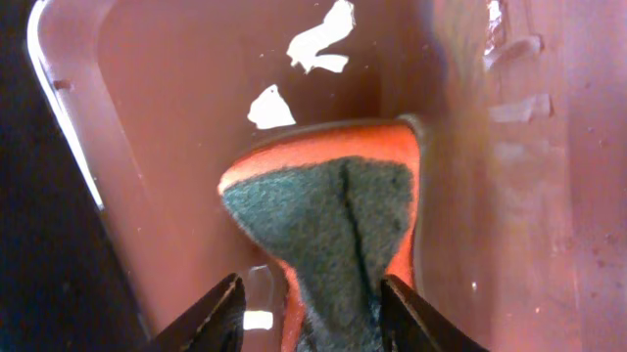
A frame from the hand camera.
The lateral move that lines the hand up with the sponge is 0.3 centimetres to the right.
